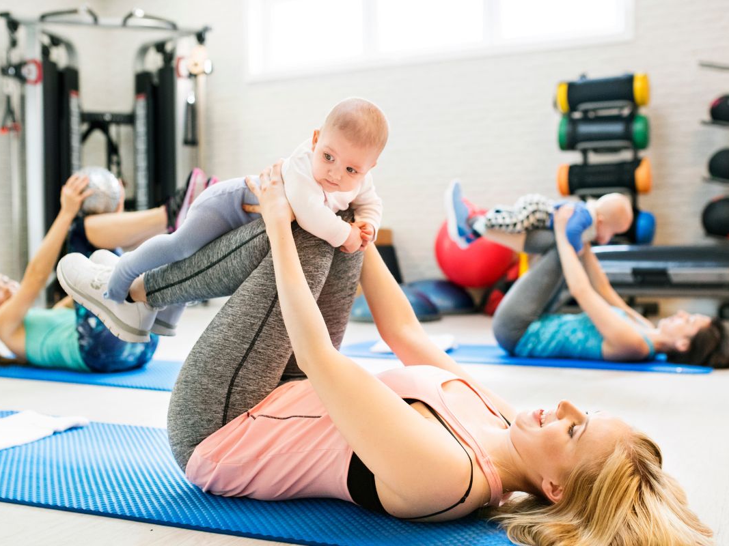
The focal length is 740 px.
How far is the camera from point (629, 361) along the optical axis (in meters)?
3.87

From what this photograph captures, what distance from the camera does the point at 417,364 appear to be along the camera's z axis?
178cm

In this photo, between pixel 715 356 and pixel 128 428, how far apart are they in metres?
2.86

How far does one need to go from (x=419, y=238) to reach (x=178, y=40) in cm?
337

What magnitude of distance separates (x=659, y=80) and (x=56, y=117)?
5369 mm

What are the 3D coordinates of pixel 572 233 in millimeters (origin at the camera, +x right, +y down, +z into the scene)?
(1045, -200, 3713)

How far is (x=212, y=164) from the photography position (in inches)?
318

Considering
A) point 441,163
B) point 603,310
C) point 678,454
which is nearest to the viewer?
point 678,454

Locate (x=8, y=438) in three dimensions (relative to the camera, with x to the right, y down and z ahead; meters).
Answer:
(-1.02, 0.47, 2.13)

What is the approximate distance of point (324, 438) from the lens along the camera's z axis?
1.50 meters

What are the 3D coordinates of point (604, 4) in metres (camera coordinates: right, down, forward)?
(2.14, -2.39, 6.58)

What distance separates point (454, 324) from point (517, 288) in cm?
198

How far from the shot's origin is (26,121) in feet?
22.1

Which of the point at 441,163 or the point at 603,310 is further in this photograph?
the point at 441,163

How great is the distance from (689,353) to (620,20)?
3.82m

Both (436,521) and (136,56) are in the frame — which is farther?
(136,56)

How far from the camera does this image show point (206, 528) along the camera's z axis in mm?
1487

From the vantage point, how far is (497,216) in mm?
3930

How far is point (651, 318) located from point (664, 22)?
2.54 m

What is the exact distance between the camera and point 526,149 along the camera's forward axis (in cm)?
680

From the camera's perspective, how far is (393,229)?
7389 millimetres

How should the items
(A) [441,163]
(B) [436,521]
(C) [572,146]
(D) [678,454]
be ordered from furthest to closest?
(A) [441,163] → (C) [572,146] → (D) [678,454] → (B) [436,521]
